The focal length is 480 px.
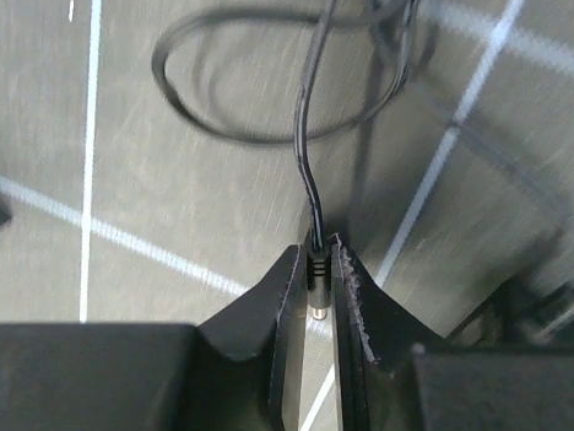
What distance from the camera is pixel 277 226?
0.508 ft

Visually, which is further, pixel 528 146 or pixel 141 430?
pixel 528 146

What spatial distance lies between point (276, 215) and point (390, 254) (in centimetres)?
3.8

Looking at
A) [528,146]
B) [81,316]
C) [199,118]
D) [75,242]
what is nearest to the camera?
[528,146]

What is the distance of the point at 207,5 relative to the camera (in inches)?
5.01

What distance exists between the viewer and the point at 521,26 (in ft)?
0.340

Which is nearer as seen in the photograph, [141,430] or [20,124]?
[141,430]

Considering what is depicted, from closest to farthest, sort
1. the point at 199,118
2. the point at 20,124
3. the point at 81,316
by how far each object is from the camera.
the point at 199,118 < the point at 20,124 < the point at 81,316

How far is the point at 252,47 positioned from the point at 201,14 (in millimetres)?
16

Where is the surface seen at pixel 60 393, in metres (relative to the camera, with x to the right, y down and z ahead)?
(-0.017, 0.013, 0.037)

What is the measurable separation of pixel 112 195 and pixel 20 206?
0.150ft

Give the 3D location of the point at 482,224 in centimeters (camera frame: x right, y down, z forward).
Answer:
(5.5, 0.2, 13.0)

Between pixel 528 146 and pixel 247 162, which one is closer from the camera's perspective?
pixel 528 146

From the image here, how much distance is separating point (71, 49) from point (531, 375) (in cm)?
15.5

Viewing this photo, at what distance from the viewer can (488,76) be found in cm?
11.1

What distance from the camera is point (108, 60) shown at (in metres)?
0.146

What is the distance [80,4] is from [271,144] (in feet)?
0.222

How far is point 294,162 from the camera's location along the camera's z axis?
0.464 feet

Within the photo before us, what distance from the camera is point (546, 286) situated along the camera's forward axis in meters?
0.132

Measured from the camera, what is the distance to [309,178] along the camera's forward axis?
134 mm

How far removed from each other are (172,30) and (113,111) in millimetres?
36

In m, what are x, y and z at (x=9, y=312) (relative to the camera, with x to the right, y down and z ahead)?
(-0.126, 0.044, 0.230)

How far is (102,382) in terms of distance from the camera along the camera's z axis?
37 mm
